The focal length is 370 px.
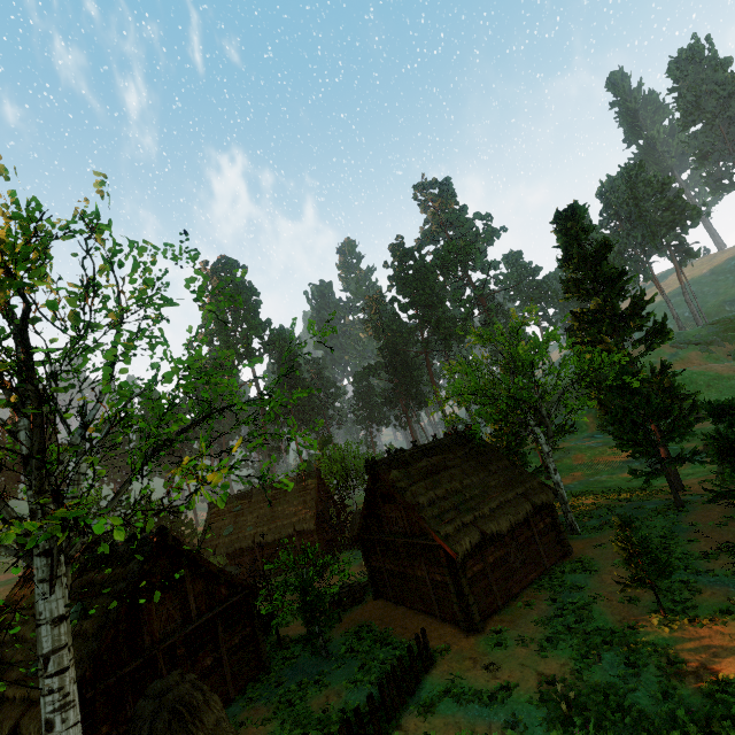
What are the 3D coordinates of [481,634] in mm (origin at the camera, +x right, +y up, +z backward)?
(4793, -11199, -15414)

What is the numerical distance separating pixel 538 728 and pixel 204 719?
10.00 m

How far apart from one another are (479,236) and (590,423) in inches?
1519

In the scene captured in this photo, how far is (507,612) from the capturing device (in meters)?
16.4

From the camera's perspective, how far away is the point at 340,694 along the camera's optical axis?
14.5m

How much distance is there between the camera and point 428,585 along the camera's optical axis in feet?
58.5

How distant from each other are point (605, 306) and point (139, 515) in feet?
107

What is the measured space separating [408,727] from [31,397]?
1423 cm

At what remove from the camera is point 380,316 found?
7531 cm

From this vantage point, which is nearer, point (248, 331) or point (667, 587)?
point (667, 587)

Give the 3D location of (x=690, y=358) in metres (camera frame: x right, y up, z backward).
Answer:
(52.37, 1.40, -59.53)

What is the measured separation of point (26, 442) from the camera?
8.48m

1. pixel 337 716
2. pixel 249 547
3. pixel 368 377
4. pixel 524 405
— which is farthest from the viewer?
pixel 368 377

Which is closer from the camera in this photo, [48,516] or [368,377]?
[48,516]

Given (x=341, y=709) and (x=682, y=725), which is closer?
(x=682, y=725)

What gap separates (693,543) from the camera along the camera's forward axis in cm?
1742

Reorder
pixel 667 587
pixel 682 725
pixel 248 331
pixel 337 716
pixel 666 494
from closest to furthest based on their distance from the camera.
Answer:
pixel 682 725
pixel 337 716
pixel 667 587
pixel 666 494
pixel 248 331

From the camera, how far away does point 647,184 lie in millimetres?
74188

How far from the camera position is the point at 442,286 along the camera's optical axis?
71.7m

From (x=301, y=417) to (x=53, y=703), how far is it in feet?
218

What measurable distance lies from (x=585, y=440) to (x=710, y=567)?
1521 inches

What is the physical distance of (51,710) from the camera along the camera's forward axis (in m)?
7.61

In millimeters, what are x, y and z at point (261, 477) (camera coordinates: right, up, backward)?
(-2448, -2527, -8469)
